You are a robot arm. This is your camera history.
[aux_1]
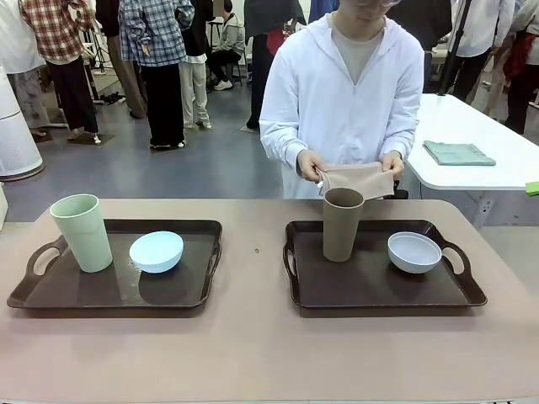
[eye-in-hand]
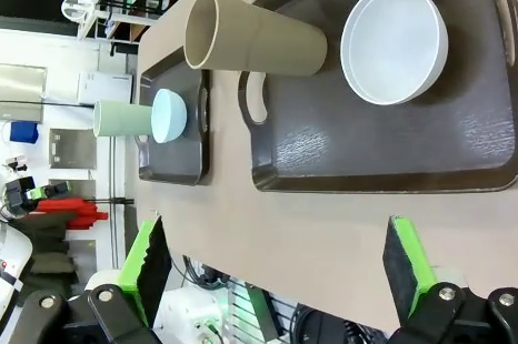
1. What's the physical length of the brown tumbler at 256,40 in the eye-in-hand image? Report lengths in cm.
17.2 cm
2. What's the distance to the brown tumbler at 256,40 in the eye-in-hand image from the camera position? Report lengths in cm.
43.0 cm
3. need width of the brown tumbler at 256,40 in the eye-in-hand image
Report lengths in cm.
7.2 cm
